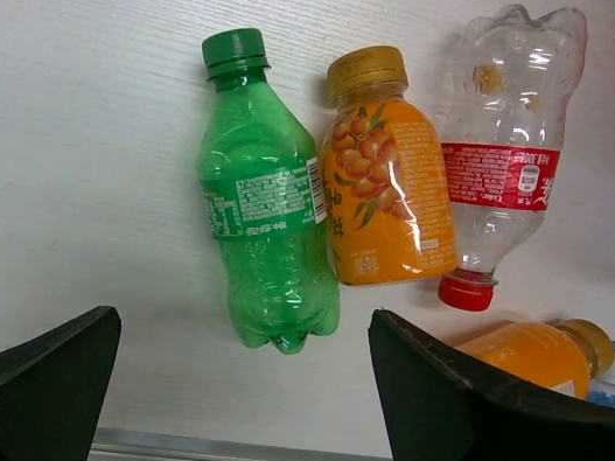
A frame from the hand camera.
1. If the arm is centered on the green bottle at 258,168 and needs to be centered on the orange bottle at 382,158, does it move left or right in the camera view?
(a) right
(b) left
(a)
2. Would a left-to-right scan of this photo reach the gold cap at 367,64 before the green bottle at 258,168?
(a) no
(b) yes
(a)
